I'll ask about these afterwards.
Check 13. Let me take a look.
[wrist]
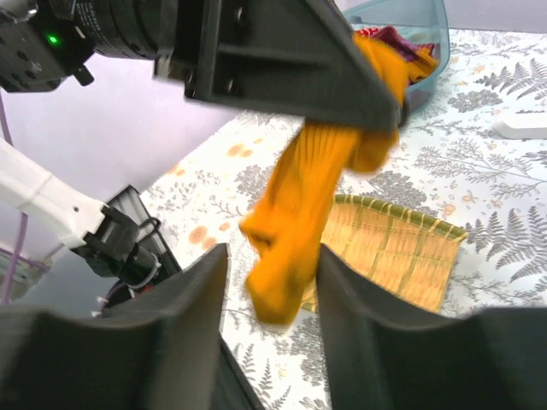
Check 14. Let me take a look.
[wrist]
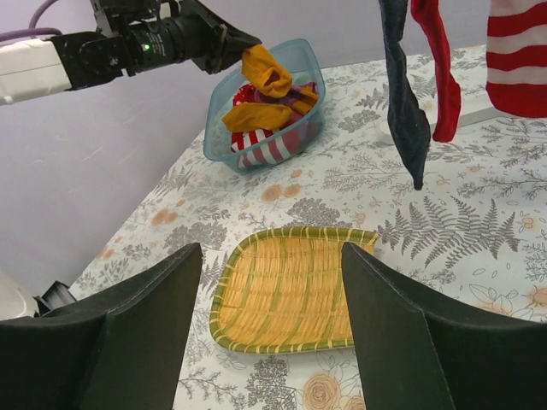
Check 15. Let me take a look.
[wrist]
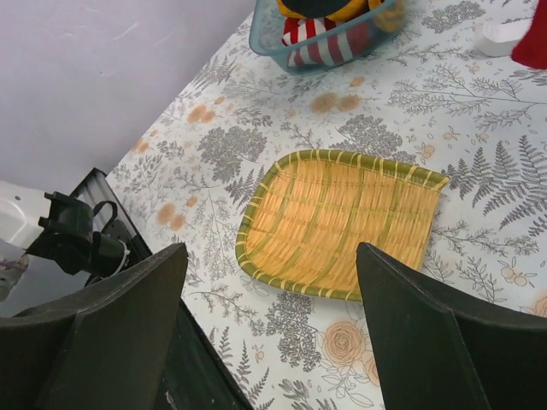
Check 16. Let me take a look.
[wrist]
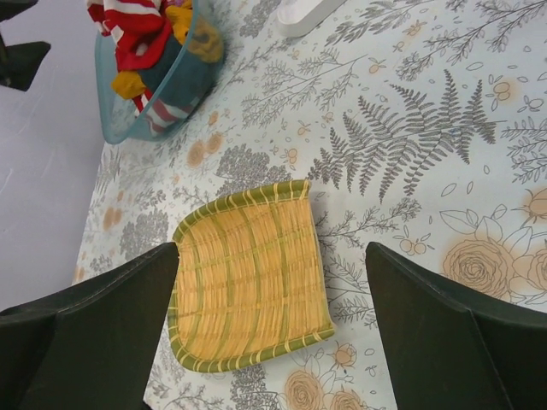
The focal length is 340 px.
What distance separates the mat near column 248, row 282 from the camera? 0.338 metres
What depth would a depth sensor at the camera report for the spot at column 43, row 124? 0.679 metres
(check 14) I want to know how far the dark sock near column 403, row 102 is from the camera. 0.221 metres
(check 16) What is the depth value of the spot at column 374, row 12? 0.308 metres
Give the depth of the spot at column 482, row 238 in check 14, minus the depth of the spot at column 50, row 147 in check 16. -0.336 metres
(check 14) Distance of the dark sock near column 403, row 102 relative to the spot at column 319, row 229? 0.229 metres
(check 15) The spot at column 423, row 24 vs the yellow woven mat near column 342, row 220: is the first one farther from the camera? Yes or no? yes
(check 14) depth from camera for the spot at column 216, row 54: 0.484 metres
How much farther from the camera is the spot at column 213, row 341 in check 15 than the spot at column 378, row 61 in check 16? 0.092 metres
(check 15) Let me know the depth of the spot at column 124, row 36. 0.659 metres
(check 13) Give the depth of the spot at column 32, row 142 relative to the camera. 0.665 metres
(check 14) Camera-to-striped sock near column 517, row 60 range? 0.255 metres
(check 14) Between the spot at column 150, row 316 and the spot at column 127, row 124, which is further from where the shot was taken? the spot at column 127, row 124
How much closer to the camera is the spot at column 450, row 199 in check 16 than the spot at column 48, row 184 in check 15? 0.478 metres
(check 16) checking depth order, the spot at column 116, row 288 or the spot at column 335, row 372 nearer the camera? the spot at column 116, row 288
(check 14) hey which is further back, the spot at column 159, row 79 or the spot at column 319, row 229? the spot at column 159, row 79
